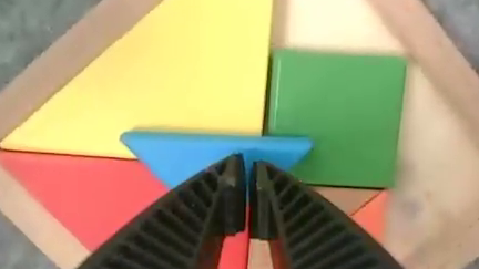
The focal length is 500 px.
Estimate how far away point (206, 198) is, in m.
0.112
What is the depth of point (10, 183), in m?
0.140
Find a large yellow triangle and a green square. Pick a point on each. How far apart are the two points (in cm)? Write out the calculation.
Large yellow triangle: at (176, 64), depth ≈ 13.8 cm
Green square: at (337, 115), depth ≈ 13.6 cm
Offset in the image plane ≈ 4.6 cm
Depth offset = 13.8 - 13.6 = 0.2 cm
Distance = √(offset in the image plane² + depth offset²) = √(4.6² + 0.2²) = 4.6 cm
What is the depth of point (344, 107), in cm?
13.6
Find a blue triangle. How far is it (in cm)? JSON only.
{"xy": [186, 152], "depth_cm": 13.6}
